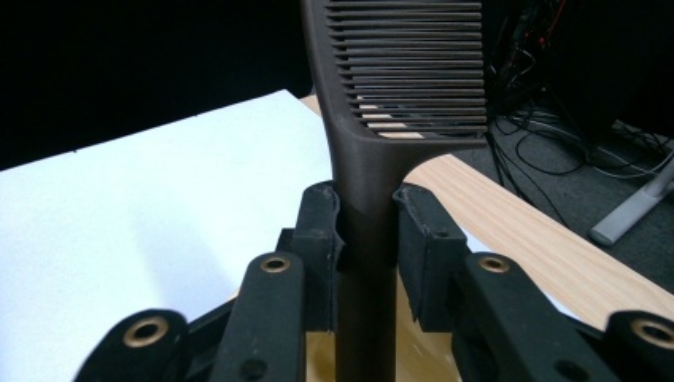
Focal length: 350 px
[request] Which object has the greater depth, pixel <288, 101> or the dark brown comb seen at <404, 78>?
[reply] Pixel <288, 101>.
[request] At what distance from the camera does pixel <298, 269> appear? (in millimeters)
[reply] ~69 millimeters.
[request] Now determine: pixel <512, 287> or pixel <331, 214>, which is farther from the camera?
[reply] Pixel <331, 214>.
